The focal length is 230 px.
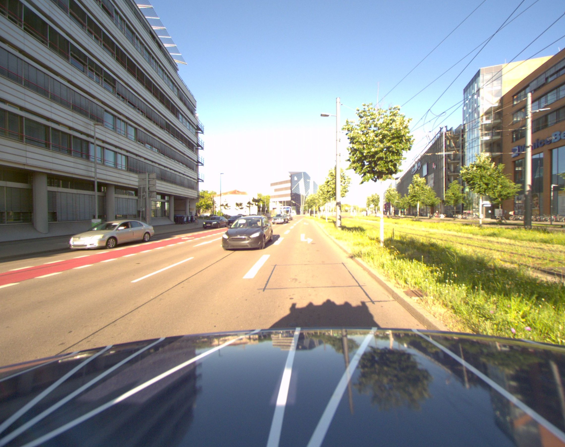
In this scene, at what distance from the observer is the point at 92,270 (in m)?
8.06

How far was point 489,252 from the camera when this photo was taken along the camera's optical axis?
29.5 feet

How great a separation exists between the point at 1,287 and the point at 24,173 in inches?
506

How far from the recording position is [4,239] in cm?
1364

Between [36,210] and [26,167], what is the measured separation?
2776 mm

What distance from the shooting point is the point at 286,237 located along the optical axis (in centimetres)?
1519

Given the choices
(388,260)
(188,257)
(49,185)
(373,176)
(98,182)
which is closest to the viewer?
(388,260)

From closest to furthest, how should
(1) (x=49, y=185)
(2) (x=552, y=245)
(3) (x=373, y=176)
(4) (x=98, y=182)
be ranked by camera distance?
1. (3) (x=373, y=176)
2. (2) (x=552, y=245)
3. (1) (x=49, y=185)
4. (4) (x=98, y=182)

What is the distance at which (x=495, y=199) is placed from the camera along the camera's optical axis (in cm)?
2950

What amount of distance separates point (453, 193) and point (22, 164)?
174 ft

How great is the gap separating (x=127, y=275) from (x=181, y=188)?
30528mm

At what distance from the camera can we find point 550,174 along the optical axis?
29.7 m

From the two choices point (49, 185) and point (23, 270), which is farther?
point (49, 185)

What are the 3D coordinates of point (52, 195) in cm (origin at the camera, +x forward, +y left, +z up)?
(1691, 1587, 196)

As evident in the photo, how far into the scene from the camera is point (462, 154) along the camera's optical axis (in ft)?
172

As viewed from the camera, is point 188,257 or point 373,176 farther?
point 188,257

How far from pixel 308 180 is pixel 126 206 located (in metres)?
56.8

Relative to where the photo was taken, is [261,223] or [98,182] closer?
[261,223]

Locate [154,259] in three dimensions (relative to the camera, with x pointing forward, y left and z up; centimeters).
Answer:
(950, 506, -143)

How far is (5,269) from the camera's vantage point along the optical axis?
29.6ft

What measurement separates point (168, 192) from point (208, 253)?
24604mm

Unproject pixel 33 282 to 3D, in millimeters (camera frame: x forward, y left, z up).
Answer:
(6938, 6909, -1627)

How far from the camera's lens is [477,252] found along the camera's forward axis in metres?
9.34
